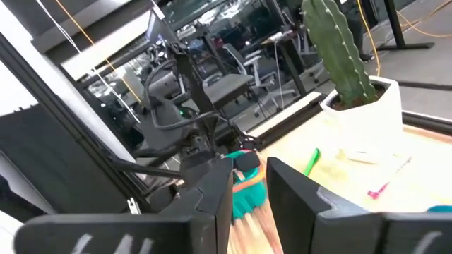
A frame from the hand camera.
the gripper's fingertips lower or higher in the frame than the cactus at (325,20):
Lower.
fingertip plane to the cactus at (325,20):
13.3 in.
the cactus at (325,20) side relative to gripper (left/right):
Right.
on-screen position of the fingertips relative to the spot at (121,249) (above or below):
Above.
